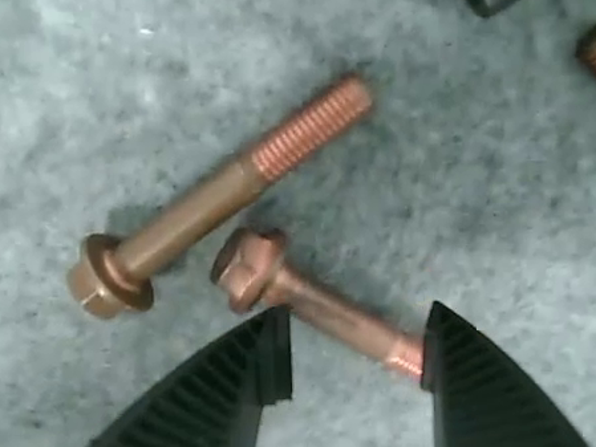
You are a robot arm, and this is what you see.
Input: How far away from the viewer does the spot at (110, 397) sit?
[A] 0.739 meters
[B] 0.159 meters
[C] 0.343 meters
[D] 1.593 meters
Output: B
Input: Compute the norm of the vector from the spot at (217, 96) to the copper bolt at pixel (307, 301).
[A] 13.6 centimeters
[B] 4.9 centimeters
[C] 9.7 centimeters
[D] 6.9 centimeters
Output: B
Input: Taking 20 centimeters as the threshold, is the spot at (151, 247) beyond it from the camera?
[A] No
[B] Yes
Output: A
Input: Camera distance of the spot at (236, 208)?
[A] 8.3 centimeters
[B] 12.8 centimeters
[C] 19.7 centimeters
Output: B
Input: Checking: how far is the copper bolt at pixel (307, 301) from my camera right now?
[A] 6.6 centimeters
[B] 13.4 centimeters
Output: B
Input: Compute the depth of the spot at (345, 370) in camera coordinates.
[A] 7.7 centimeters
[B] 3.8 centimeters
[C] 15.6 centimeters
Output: C
